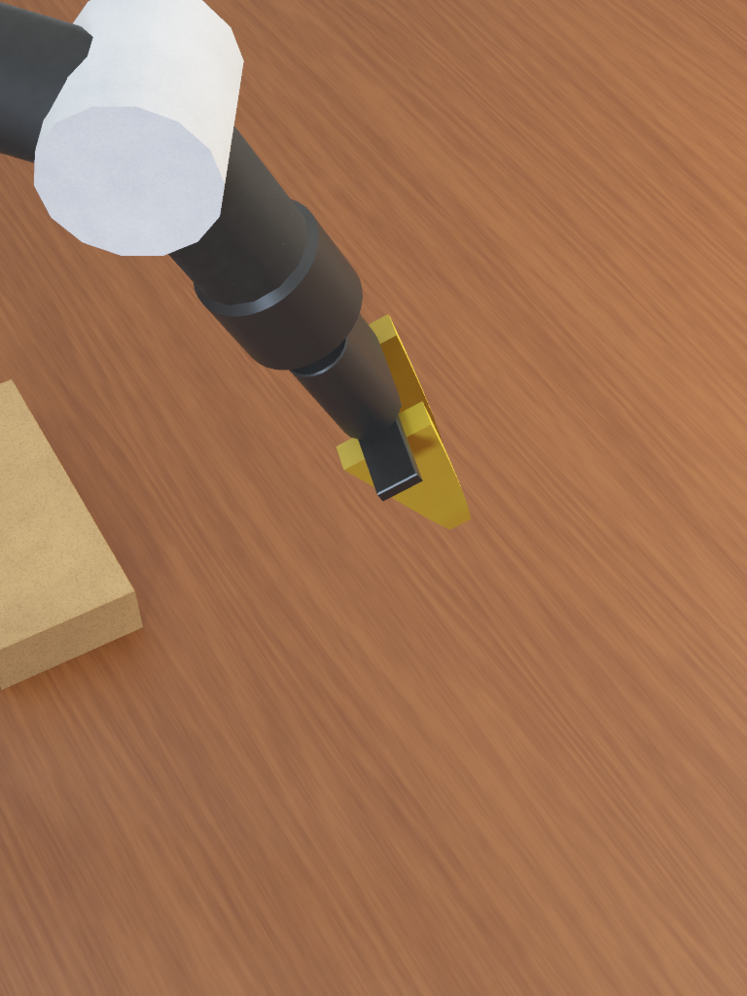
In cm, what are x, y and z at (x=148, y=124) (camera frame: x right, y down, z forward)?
(-6.3, -10.5, 47.3)

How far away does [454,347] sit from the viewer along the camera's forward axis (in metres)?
1.14

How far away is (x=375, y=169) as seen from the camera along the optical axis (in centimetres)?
126.5

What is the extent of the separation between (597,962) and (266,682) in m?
0.24

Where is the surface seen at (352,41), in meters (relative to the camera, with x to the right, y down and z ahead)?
(-0.017, -0.372, 1.374)

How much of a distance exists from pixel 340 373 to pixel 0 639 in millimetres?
426

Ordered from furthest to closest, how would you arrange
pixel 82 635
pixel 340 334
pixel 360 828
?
pixel 82 635 > pixel 360 828 > pixel 340 334

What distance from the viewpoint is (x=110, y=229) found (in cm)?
50.3

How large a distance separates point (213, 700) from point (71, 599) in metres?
0.10

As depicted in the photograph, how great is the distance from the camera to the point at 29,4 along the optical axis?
1424mm

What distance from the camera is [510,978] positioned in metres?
0.84

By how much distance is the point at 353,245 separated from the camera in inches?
47.60

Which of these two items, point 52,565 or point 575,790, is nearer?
point 575,790

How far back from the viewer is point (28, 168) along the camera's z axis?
4.196ft

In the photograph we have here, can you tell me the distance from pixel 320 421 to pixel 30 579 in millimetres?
227

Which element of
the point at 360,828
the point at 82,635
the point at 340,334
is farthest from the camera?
the point at 82,635

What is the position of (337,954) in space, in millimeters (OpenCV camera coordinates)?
(-18, 231, 854)

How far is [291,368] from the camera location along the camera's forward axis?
0.58 meters

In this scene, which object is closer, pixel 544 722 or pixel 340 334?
pixel 340 334

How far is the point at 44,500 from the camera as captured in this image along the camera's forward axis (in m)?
1.01

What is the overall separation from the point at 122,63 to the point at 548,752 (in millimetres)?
544

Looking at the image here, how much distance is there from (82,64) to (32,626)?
0.51 meters
